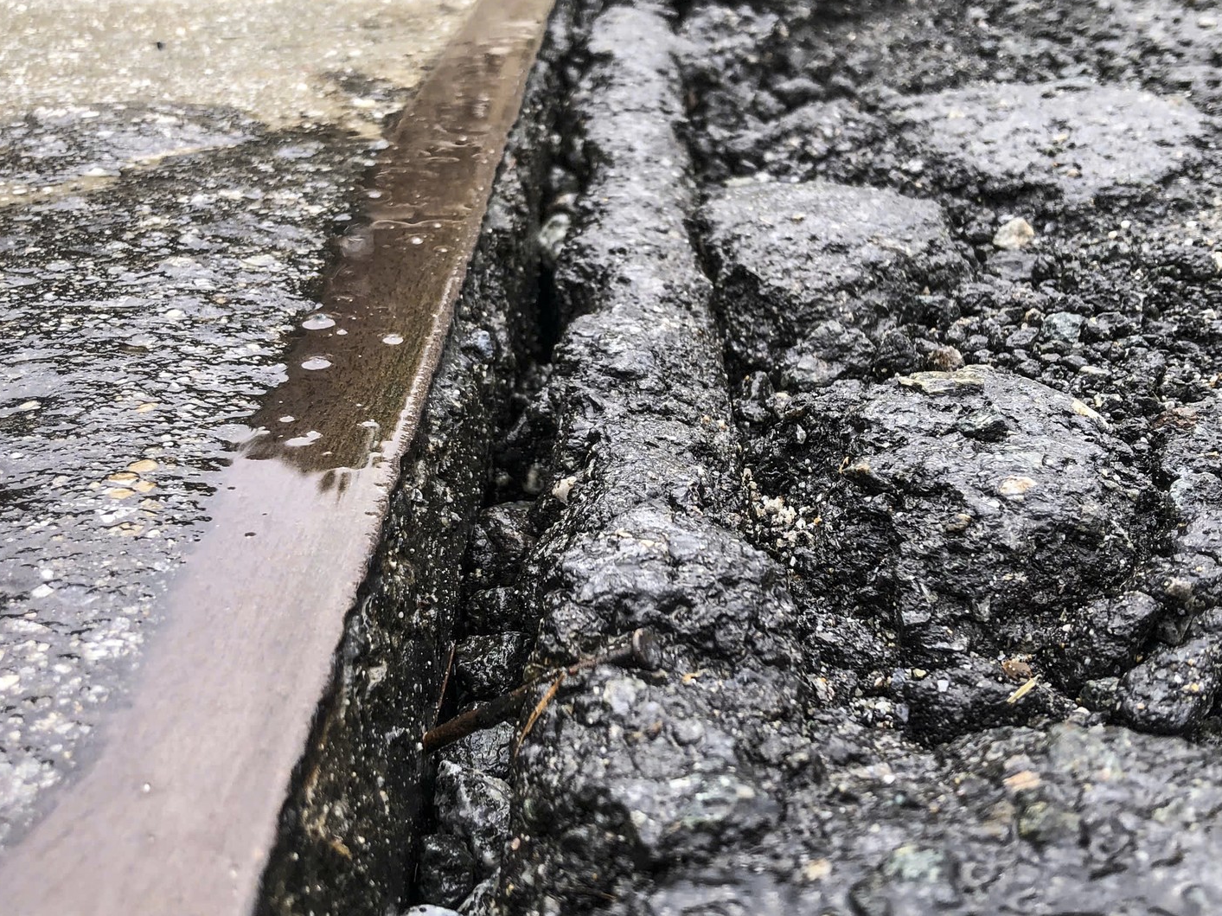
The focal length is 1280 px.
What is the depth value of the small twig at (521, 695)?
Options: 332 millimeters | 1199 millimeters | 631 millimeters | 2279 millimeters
332 millimeters
